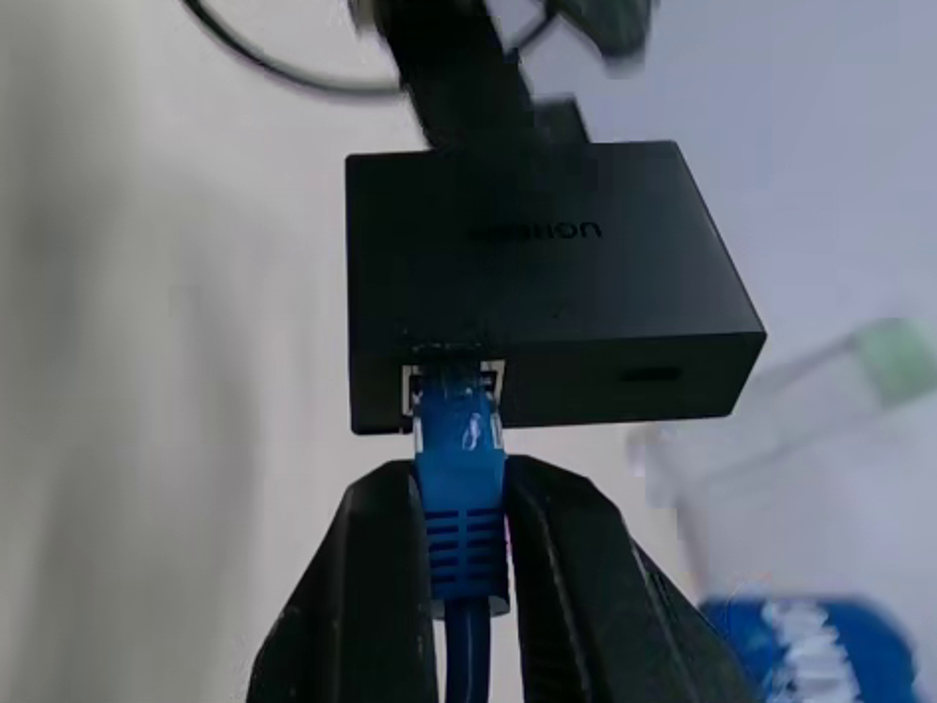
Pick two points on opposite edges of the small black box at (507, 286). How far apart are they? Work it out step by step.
Real size ≈ 5.8 cm
Edges: (347, 293), (738, 276)
Size in pixels = sqrt((738 - 347)^2 + (293 - 276)^2) = 391 px
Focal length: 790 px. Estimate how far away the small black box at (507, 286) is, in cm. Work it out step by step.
Depth = focal length * real size / size in pixels = 790 * 5.8 / 391 = 11.7 cm
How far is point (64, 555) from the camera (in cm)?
19.4
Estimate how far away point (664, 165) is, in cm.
13.1
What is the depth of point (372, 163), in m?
0.131
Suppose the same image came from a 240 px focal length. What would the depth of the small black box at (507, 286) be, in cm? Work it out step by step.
Depth = focal length * real size / size in pixels = 240 * 5.8 / 391 = 3.6 cm
